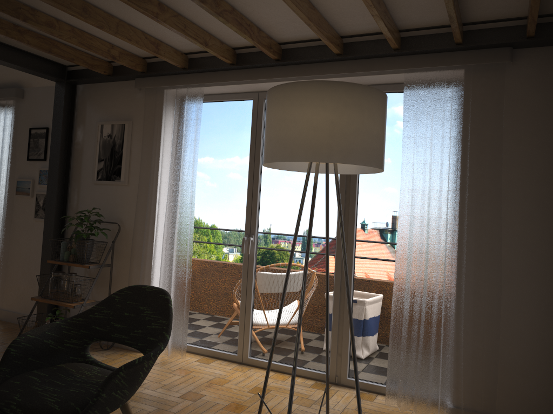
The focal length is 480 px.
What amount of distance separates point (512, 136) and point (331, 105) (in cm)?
187

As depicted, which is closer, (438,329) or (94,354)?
(438,329)

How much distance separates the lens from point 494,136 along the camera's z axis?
297 cm

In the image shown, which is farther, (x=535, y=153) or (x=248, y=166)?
(x=248, y=166)

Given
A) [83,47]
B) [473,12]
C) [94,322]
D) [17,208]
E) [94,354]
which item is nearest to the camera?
[94,322]

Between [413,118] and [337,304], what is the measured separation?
4.82ft

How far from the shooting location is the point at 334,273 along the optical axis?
3.63 meters

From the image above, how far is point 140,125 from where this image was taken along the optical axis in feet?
13.9

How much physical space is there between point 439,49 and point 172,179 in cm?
226

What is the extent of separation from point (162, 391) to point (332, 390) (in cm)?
119

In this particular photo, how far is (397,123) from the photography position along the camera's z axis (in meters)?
3.50

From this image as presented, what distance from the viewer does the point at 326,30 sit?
303 centimetres

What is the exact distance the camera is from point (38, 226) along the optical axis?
470 centimetres

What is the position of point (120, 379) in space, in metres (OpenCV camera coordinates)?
(-0.64, 0.78, 1.95)

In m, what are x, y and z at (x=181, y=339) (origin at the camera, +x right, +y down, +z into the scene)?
(-0.77, 1.24, 3.87)

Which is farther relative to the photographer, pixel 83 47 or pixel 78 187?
pixel 78 187

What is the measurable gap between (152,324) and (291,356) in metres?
1.70

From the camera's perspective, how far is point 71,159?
4520mm

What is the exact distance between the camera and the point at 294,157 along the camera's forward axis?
163 cm

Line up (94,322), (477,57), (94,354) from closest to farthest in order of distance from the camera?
1. (94,322)
2. (477,57)
3. (94,354)

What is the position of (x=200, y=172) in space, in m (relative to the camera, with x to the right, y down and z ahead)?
(-0.67, -0.13, 4.21)

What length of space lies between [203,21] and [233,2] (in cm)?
39

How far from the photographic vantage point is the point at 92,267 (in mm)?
3918
